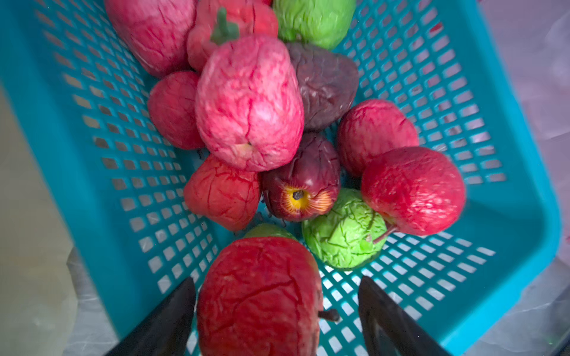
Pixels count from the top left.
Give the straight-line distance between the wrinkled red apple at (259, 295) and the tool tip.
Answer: Approx. 14 millimeters.
